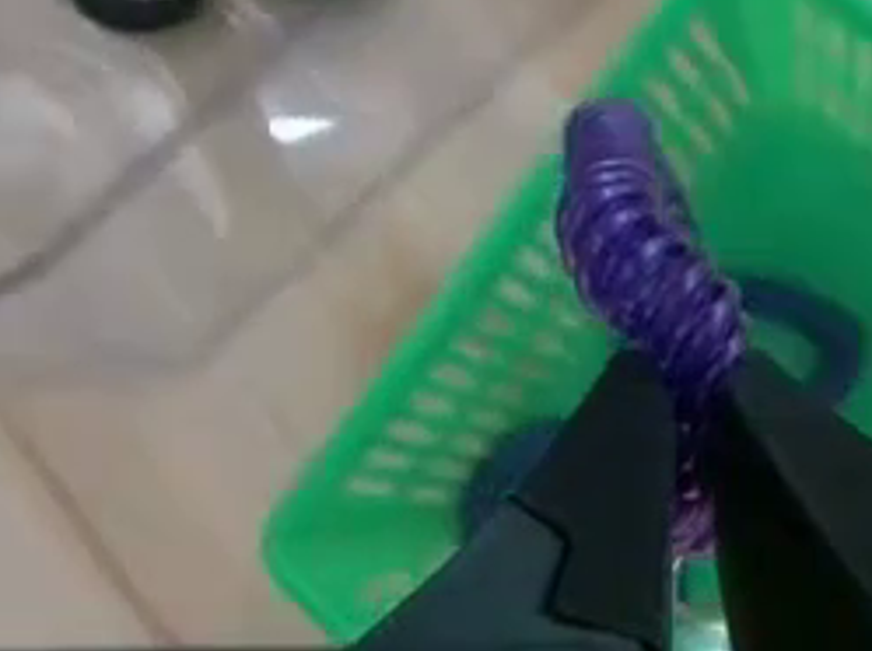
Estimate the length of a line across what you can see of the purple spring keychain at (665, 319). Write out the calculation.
Actual size ~ 1.1 cm
Endpoints: (626, 335), (737, 292)
Apparent size = sqrt((737 - 626)**2 + (335 - 292)**2) = 119 px
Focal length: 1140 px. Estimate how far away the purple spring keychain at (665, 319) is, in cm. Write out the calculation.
Depth = focal length * actual size / apparent size = 1140 * 1.1 / 119 = 10.5 cm
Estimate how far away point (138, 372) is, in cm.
29.7
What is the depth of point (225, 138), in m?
0.30
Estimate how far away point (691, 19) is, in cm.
22.0
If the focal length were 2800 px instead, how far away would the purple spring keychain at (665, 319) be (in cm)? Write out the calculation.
Depth = focal length * actual size / apparent size = 2800 * 1.1 / 119 = 25.9 cm
